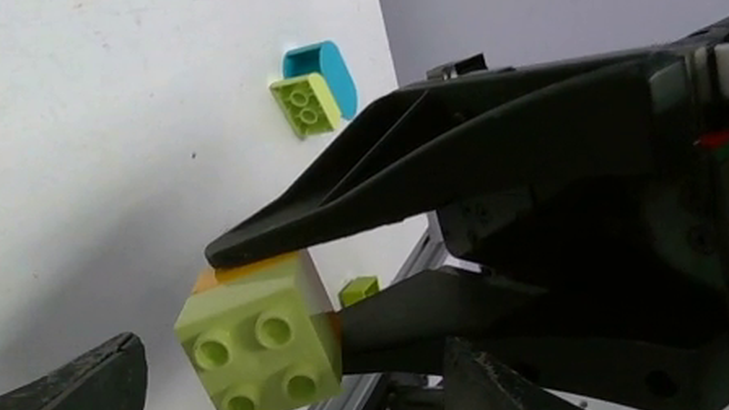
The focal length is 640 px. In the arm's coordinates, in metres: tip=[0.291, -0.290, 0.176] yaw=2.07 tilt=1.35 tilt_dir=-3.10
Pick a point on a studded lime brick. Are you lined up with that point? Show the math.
Studded lime brick: pixel (256, 332)
Going straight down, the gripper lands at: (281, 349)
Error right in the image ≈ -0.006 m
Error up in the image ≈ 0.003 m
Image right, in the arm's axes = (cos(yaw), sin(yaw)) = (cos(2.07), sin(2.07)) = (-0.479, 0.878)
Image up, in the arm's axes = (-sin(yaw), cos(yaw)) = (-0.878, -0.479)
Move = error right × image right + error up × image up = -0.006 × (-0.479, 0.878) + 0.003 × (-0.878, -0.479) = (0.000, -0.007) m
New position = tip + move = (0.291, -0.290) + (0.000, -0.007) = (0.291, -0.297) m
Length of the move = √(0.000² + (-0.007)²) = 0.007 m
Lined up (within 0.02 m)? 0.007 < 0.02, so yes
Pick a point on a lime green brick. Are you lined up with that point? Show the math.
Lime green brick: pixel (306, 101)
Going straight down, the gripper lands at: (281, 349)
Error right in the image ≈ 0.239 m
Error up in the image ≈ 0.193 m
Image right, in the arm's axes = (cos(yaw), sin(yaw)) = (cos(2.07), sin(2.07)) = (-0.479, 0.878)
Image up, in the arm's axes = (-sin(yaw), cos(yaw)) = (-0.878, -0.479)
Move = error right × image right + error up × image up = 0.239 × (-0.479, 0.878) + 0.193 × (-0.878, -0.479) = (-0.284, 0.117) m
New position = tip + move = (0.291, -0.290) + (-0.284, 0.117) = (0.007, -0.173) m
Length of the move = √((-0.284)² + 0.117²) = 0.307 m
Lined up (within 0.02 m)? 0.307 ≥ 0.02, so no
